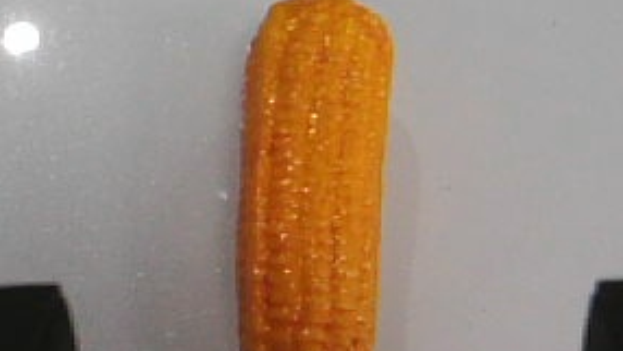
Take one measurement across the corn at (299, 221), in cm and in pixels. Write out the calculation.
Real span: about 4.0 cm
Opposite edges: (241, 218), (380, 227)
Apparent span = sqrt((380 - 241)^2 + (227 - 218)^2) = 139 px
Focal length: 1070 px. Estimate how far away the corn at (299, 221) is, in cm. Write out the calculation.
Depth = focal length * real span / apparent span = 1070 * 4.0 / 139 = 30.8 cm
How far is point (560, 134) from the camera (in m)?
0.358
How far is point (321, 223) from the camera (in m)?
0.295
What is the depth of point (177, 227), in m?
0.335
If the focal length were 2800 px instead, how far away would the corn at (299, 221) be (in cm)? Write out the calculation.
Depth = focal length * real span / apparent span = 2800 * 4.0 / 139 = 80.6 cm
